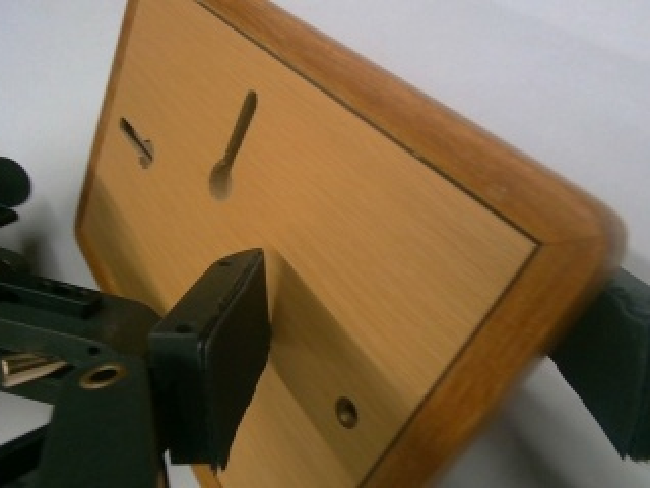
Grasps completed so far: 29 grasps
> Tell which is farther away: the point at [5, 242] or the board located at [344, 234].
The point at [5, 242].
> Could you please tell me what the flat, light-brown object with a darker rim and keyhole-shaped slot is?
A wooden board or plaque
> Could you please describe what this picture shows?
A black robotic gripper is holding a tilted wooden board with rounded edges, slots and a small round hole, against a pale background.
> Which is farther from the spot the photo was taken from, the point at [567, 94] or the point at [348, 190]?
The point at [567, 94].
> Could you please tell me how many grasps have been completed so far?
29 grasps
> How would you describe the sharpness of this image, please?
Somewhat soft and slightly blurry
